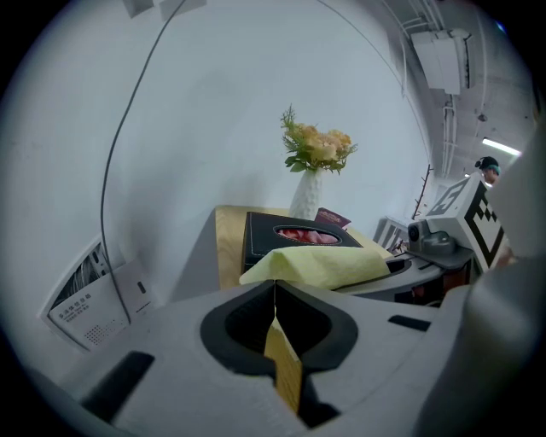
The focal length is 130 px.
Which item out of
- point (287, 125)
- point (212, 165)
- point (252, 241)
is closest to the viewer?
point (252, 241)

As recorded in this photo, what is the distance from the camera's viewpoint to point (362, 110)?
52.9 centimetres

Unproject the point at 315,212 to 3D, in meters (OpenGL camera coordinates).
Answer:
(0.108, 0.013, -0.320)

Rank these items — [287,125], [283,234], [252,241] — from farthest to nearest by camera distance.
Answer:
[287,125], [283,234], [252,241]

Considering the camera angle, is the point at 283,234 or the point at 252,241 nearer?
the point at 252,241

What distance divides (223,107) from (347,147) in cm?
40.8

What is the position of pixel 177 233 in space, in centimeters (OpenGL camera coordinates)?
(-38.2, -6.1, -44.2)

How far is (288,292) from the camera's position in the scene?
85 millimetres

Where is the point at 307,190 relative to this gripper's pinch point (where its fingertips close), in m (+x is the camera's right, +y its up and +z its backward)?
(0.074, 0.118, -0.186)

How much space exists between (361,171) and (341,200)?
238 mm

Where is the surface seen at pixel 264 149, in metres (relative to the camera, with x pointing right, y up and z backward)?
(-0.030, 0.257, -0.451)

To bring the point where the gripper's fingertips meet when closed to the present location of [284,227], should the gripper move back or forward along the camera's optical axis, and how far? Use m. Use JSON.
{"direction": "forward", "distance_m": 0.099}

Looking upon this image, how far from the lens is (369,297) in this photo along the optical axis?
80 millimetres

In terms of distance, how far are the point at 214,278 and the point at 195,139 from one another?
2.033 feet

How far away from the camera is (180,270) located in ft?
1.652

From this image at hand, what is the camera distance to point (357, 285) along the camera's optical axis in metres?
0.101

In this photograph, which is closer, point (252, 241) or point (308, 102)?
point (252, 241)

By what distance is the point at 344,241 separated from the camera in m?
0.206

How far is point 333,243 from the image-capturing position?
0.199 m

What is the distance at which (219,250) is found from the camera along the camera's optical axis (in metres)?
0.256

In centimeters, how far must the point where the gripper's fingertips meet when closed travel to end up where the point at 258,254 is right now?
3.5

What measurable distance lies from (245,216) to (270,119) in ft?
1.212

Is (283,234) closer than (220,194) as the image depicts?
Yes

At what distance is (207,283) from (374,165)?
4.231 ft

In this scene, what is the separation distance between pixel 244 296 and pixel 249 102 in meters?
0.544

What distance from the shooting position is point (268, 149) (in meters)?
0.455

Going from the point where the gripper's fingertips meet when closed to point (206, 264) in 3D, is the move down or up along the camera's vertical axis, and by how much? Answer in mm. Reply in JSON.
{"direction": "down", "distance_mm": 161}
